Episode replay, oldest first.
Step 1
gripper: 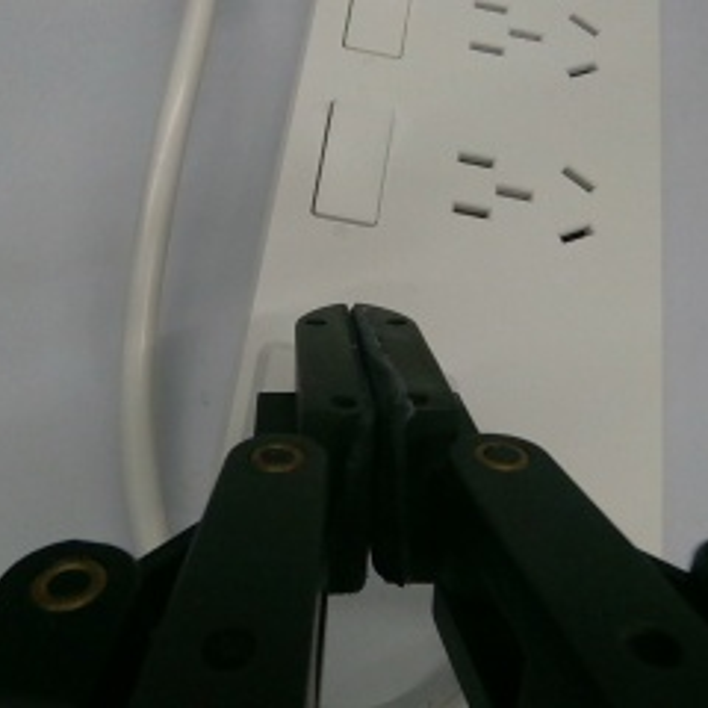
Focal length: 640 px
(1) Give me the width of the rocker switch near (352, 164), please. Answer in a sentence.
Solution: Edge to edge, the rocker switch near (352, 164) spans 1.3 centimetres.
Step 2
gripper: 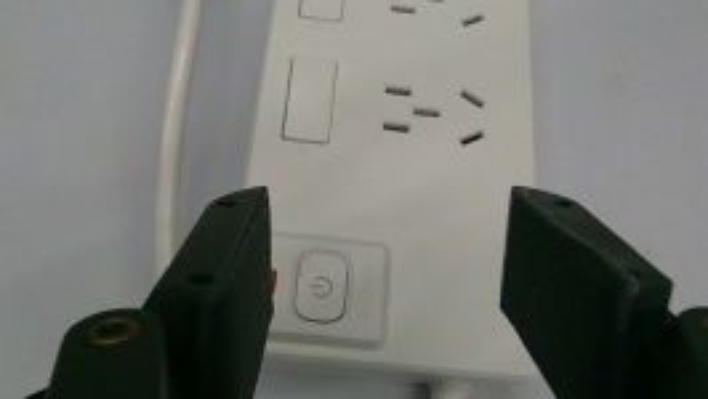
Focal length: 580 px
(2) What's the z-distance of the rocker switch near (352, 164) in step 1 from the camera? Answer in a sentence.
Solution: The rocker switch near (352, 164) in step 1 appears at a camera distance of 13.6 centimetres.
